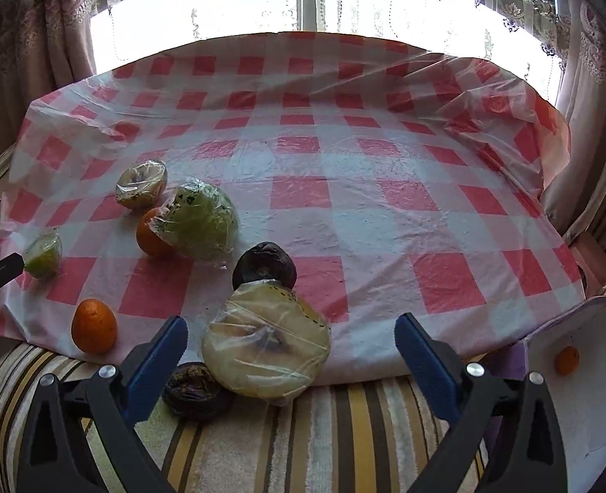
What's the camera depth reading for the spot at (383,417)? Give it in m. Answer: About 0.113 m.
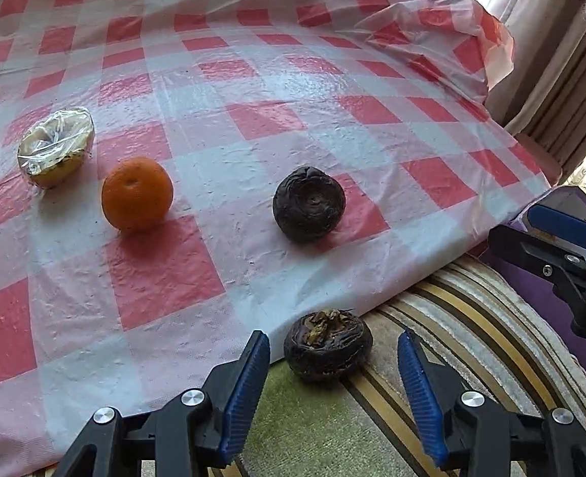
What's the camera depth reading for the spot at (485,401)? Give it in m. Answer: About 0.063 m.
